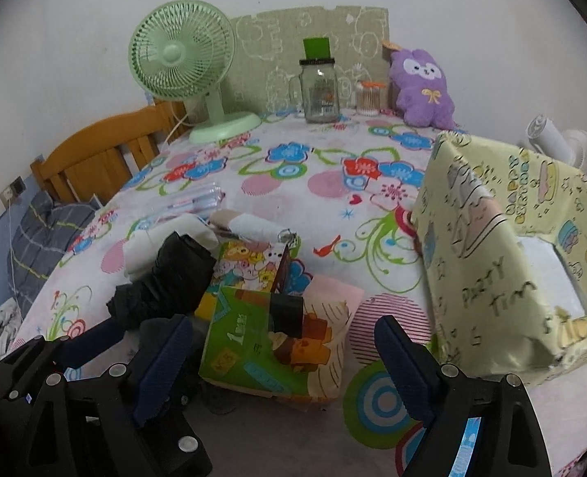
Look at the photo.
> Please tell me the depth of the spot at (244, 199) as seen from the camera. Give it in mm.
291 mm
> Please tell me the depth of the spot at (192, 206) as seen from the camera. Give it in mm.
263 mm
> Please tell me the depth of the spot at (253, 240) as seen from the camera. Give it in mm.
216 mm
